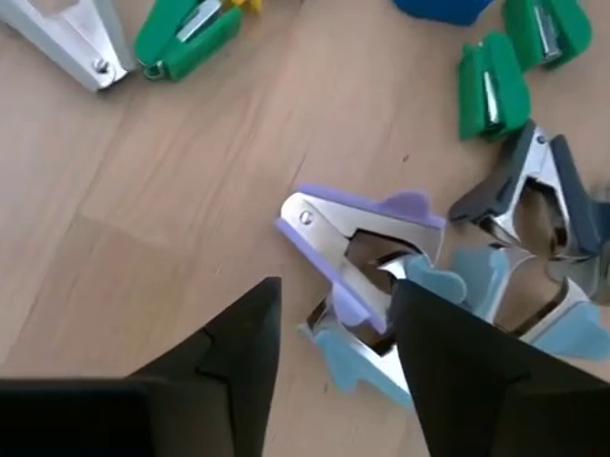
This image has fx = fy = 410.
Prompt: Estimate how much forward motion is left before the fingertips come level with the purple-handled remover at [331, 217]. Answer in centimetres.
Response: 3.5

